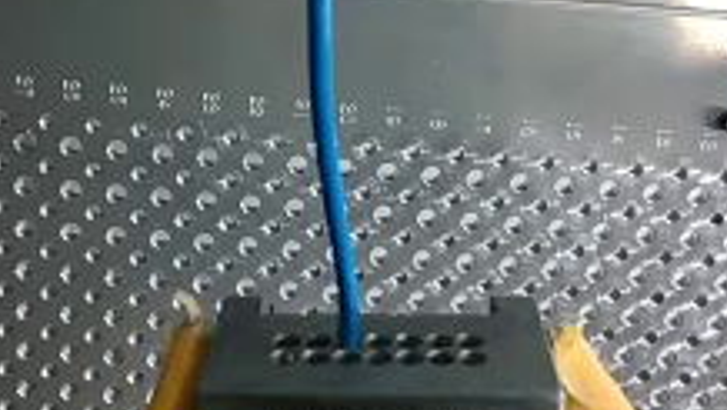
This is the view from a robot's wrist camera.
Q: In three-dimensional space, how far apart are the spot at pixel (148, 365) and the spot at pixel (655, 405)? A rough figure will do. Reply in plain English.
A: Estimated: 10 inches.
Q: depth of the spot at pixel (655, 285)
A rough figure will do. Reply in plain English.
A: 18 inches.
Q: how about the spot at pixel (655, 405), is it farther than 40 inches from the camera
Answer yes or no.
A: No
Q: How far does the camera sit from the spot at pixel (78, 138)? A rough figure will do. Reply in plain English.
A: Somewhere near 17 inches.
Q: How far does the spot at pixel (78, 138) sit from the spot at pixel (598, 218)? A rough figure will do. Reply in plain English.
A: 9 inches
